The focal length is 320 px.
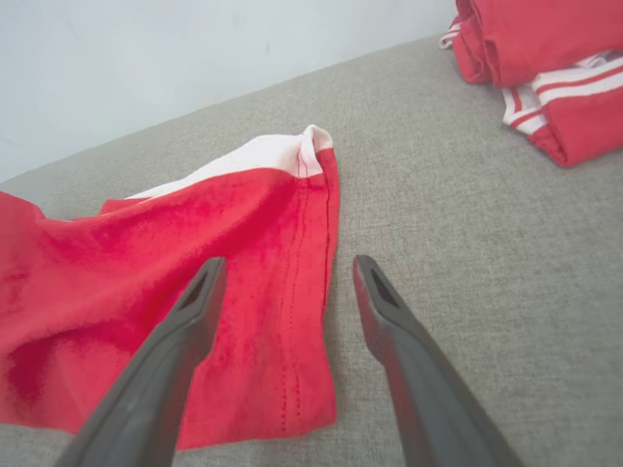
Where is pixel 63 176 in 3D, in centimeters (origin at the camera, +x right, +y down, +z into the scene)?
(-30.0, -7.0, 37.5)

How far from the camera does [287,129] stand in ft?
0.861

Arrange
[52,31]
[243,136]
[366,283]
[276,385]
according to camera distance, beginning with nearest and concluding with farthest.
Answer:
[366,283] → [276,385] → [243,136] → [52,31]

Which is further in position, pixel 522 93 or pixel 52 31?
pixel 52 31

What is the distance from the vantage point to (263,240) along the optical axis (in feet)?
0.598

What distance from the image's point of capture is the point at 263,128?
0.913 feet

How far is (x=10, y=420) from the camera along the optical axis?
0.143 meters

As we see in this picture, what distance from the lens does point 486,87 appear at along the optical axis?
220 mm

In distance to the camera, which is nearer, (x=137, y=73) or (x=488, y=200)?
(x=488, y=200)

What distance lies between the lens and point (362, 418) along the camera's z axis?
115mm

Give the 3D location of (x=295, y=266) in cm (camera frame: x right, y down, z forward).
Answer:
(-0.9, 1.8, 16.5)

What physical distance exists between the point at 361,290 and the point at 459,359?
0.054 meters

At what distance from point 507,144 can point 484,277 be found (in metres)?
0.086

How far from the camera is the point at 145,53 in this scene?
0.504 m

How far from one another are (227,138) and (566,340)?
0.273 meters

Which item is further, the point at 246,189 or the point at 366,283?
the point at 246,189

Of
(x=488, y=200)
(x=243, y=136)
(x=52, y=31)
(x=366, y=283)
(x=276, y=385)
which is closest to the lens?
(x=366, y=283)

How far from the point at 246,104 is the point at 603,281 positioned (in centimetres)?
31.7

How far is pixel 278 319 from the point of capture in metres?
0.149

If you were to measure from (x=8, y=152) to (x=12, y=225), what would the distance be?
649mm

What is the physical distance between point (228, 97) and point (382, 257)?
0.491m

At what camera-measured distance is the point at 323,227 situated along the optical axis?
0.177m

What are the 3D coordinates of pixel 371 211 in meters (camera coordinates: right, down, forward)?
(0.032, -0.012, 0.176)
